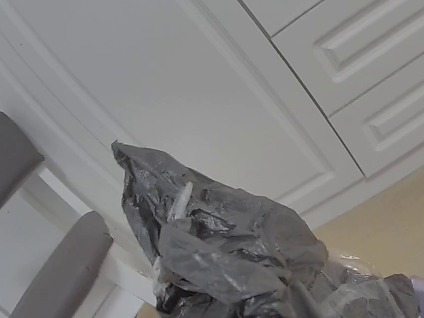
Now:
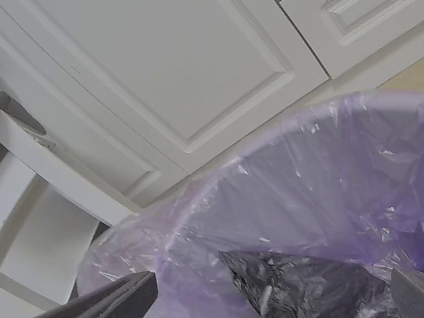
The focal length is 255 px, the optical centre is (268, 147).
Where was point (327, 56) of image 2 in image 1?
[363, 160]
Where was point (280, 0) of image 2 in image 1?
[329, 116]
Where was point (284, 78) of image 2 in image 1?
[326, 177]
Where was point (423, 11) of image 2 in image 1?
out of view
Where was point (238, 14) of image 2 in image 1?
[291, 127]
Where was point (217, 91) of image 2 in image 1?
[266, 187]
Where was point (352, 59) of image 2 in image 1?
[385, 161]
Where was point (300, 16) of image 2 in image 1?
[345, 129]
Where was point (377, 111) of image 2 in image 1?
out of view
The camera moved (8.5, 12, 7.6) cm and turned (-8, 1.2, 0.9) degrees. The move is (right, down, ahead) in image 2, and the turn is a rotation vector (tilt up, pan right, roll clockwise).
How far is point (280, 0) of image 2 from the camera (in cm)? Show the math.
In image 1: (329, 116)
Lens distortion: too large to triangulate
Depth ≈ 39.5 cm
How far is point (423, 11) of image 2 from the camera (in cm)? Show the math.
In image 1: out of view, so can't triangulate
Depth ≈ 40.6 cm
